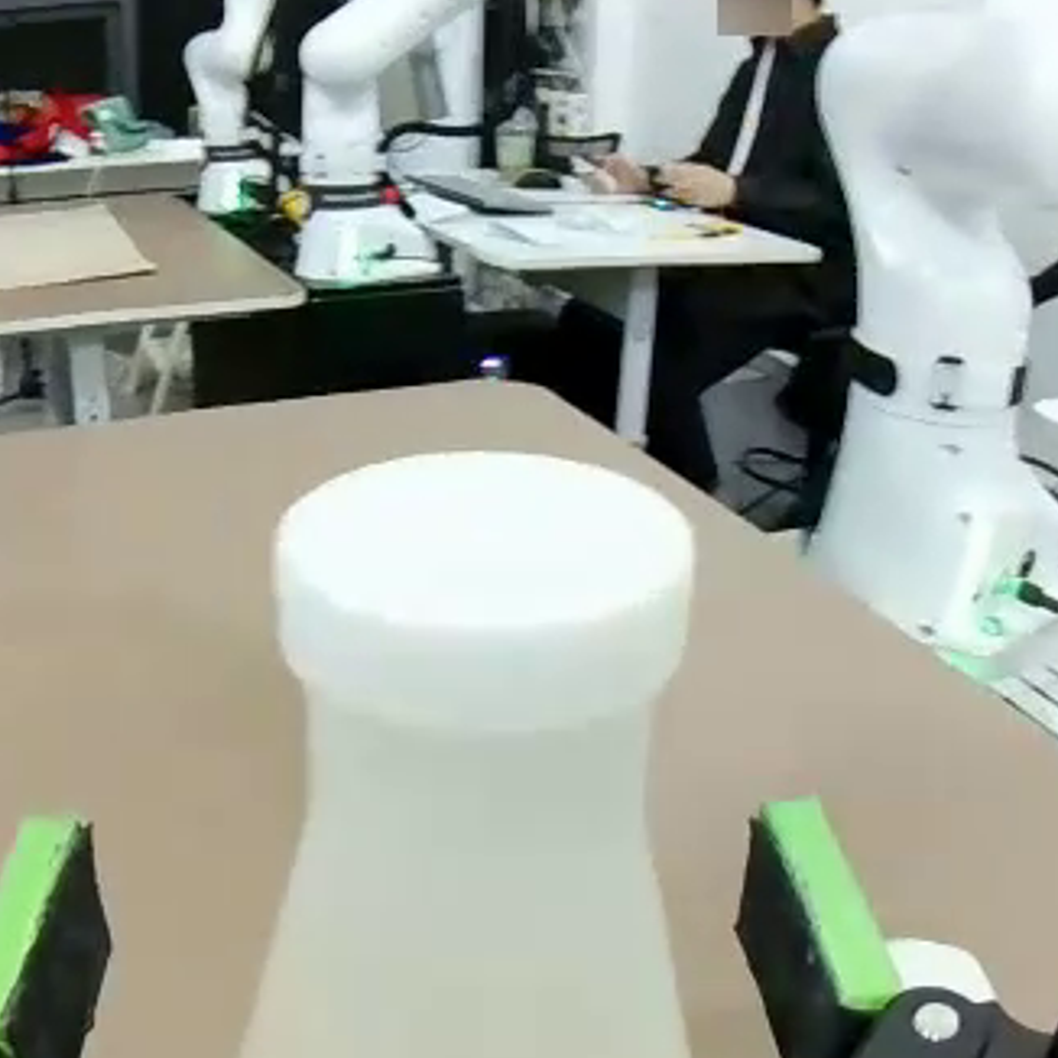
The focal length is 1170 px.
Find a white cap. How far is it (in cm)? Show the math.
Pixel: (465, 589)
Edge pixels: (277, 593), (689, 593)
Size in the image = 689 − 277 = 412 px
True size ≈ 4.7 cm
Depth = focal length × true size ÷ size in the image = 1170 × 4.7 ÷ 412 = 13.3 cm
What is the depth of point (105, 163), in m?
3.348
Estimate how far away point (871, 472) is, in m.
0.700
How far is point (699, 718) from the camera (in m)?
0.411
